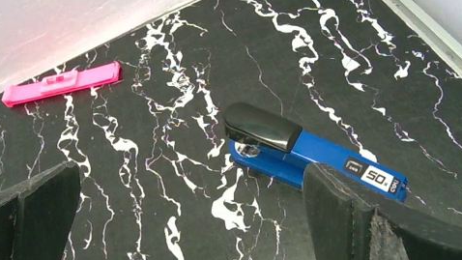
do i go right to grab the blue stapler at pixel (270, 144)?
yep
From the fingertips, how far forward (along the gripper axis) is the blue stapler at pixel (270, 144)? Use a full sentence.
The gripper's remaining advance to be level with the blue stapler at pixel (270, 144) is 0.092 m.
